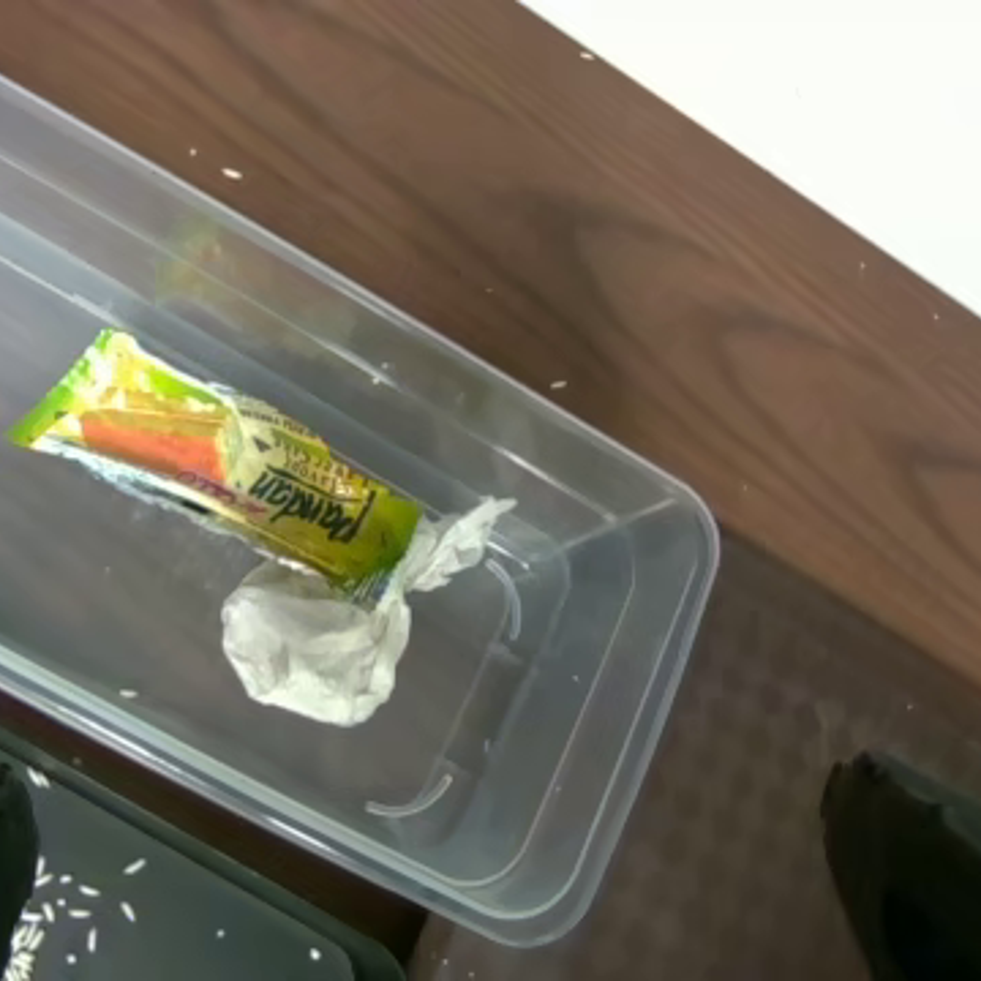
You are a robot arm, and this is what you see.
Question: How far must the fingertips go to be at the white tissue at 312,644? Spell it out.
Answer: nineteen centimetres

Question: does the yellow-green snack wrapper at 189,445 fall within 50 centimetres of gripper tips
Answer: yes

